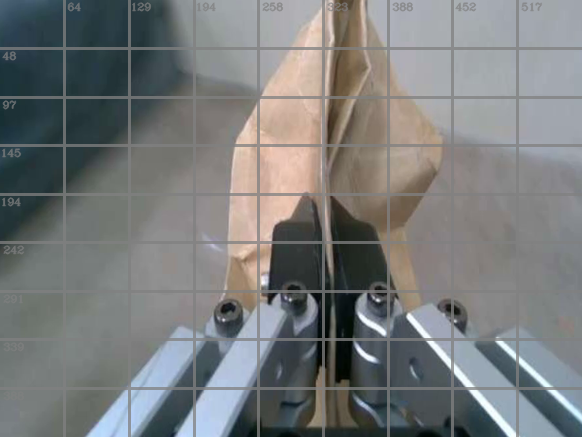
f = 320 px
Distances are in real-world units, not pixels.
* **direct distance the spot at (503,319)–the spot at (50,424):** 67 centimetres
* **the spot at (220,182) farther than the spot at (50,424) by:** 26 centimetres
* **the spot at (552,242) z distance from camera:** 55 centimetres
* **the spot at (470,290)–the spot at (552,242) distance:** 17 centimetres
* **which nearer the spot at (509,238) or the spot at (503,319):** the spot at (503,319)
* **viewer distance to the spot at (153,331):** 52 centimetres
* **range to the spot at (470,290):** 51 centimetres
